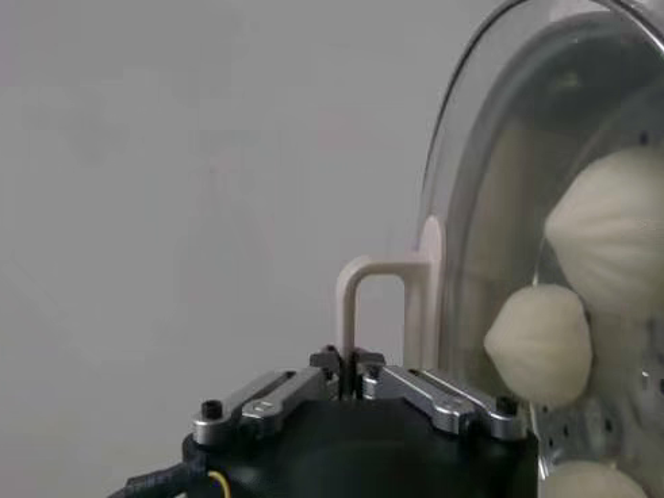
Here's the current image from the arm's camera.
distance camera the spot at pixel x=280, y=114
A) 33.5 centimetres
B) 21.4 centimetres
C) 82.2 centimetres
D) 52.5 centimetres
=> D
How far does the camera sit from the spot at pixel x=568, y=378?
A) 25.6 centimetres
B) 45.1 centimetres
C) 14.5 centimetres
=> A
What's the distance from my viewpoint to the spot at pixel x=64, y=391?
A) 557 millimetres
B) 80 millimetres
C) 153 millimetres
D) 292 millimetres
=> A
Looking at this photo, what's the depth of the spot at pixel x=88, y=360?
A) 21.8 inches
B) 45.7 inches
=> A
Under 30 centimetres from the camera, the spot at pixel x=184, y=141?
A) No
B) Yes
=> A
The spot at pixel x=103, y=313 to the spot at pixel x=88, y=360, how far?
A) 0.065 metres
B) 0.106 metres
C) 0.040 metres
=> A
